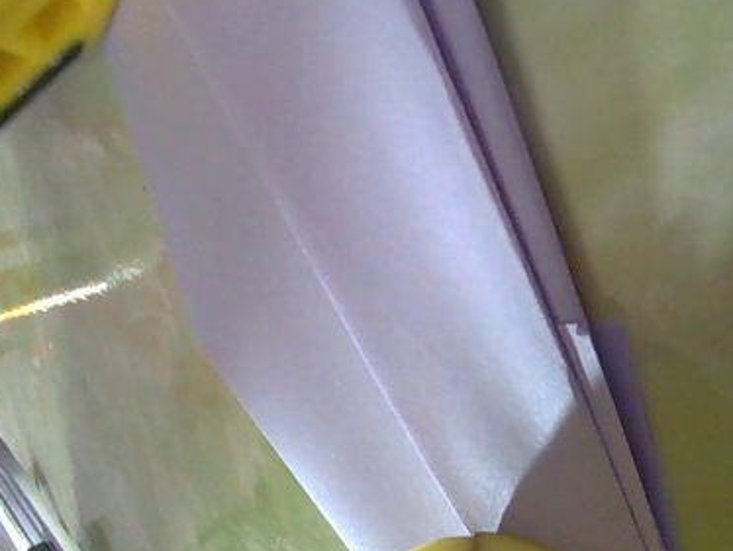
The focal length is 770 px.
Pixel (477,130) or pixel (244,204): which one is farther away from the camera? Farther: pixel (244,204)
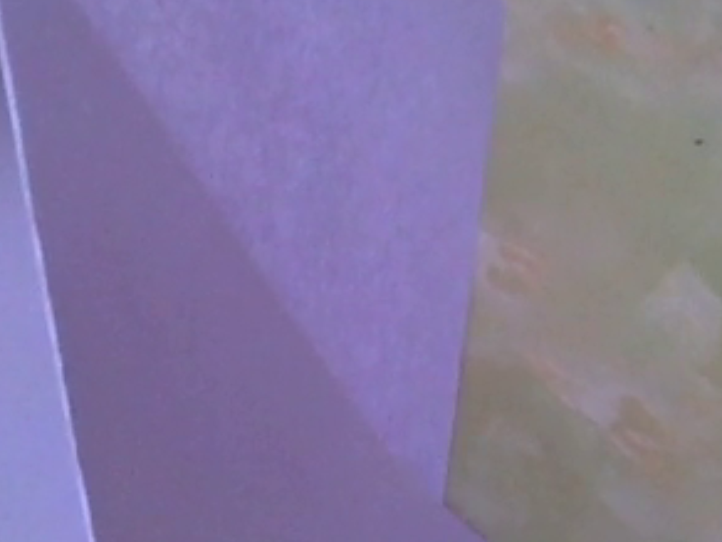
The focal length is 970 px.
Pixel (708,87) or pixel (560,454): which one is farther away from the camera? Farther: pixel (708,87)
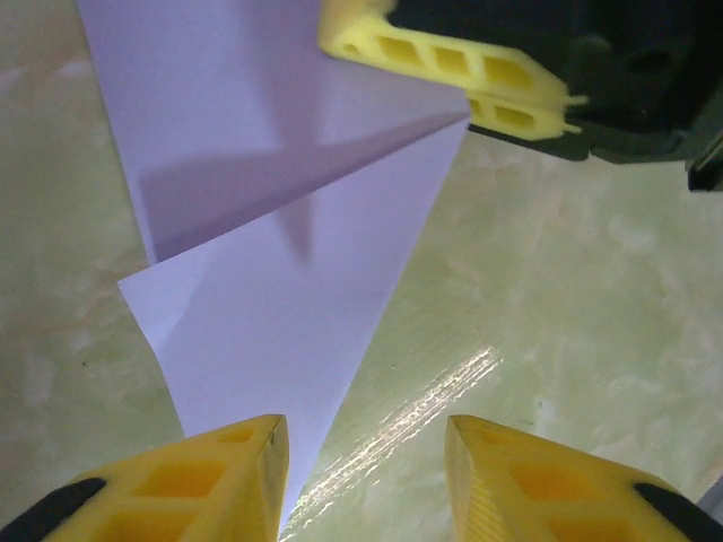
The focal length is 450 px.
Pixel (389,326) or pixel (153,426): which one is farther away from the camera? Farther: pixel (389,326)
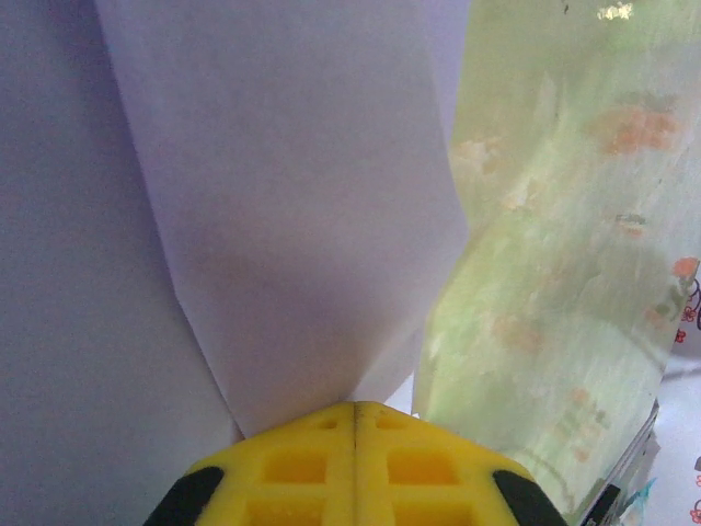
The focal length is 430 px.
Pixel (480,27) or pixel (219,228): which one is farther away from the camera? Farther: pixel (480,27)
